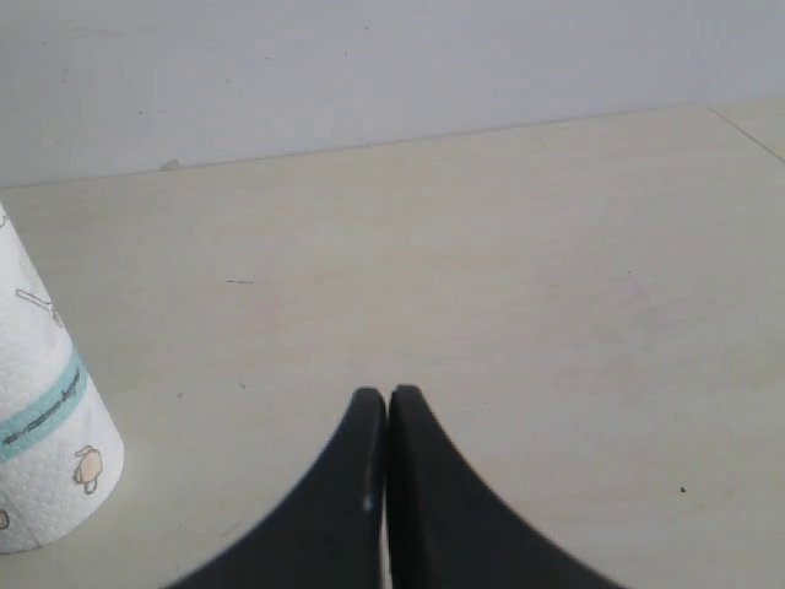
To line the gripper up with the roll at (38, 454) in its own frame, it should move 6.4in to the left and 4.3in down.
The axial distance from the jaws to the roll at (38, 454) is 5.4in.
